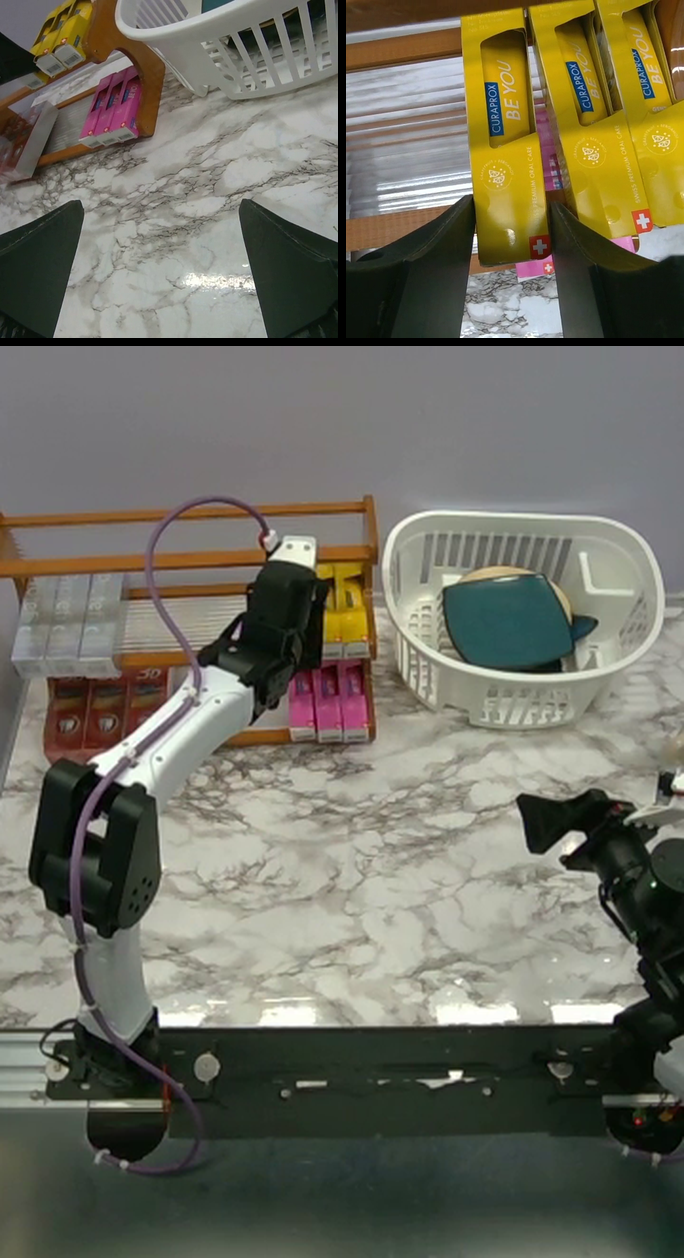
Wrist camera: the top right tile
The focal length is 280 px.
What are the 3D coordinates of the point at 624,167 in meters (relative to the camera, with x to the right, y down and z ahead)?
(0.053, -0.001, 0.133)

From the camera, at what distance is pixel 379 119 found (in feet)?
1.13

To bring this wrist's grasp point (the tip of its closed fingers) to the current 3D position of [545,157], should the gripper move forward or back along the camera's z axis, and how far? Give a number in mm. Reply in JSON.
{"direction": "forward", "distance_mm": 29}

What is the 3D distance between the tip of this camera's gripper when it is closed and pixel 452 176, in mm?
200

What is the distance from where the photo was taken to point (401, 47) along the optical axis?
0.19 meters

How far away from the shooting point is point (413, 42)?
0.19 m

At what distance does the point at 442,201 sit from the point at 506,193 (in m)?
0.21

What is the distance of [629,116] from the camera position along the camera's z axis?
13.9 centimetres

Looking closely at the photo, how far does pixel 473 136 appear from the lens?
14.1cm

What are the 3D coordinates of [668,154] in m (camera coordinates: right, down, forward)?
(0.075, -0.007, 0.133)

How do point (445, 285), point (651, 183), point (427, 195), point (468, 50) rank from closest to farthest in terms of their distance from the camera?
point (445, 285) < point (651, 183) < point (468, 50) < point (427, 195)

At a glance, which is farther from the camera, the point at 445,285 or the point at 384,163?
the point at 384,163

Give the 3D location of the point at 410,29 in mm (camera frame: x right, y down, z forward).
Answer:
(-73, -98, 194)

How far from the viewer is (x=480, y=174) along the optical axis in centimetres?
13.7

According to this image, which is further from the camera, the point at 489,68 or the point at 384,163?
the point at 384,163

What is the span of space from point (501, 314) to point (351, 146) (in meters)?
0.27

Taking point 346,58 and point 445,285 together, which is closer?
point 445,285

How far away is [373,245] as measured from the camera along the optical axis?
16.9cm

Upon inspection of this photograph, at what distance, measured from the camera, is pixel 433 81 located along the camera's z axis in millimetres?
363

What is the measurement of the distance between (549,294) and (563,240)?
236mm

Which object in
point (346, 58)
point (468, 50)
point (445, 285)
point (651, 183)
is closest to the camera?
point (445, 285)

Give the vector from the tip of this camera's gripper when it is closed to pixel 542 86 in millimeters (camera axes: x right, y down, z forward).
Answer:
(18, -67, 7)

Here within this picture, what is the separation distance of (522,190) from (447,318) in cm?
6.3

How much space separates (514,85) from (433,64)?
0.847 ft

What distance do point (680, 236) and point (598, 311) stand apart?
307mm

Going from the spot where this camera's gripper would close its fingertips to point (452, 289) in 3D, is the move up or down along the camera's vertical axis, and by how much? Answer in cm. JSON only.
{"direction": "down", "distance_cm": 2.5}

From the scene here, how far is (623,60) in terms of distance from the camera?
14.5 cm
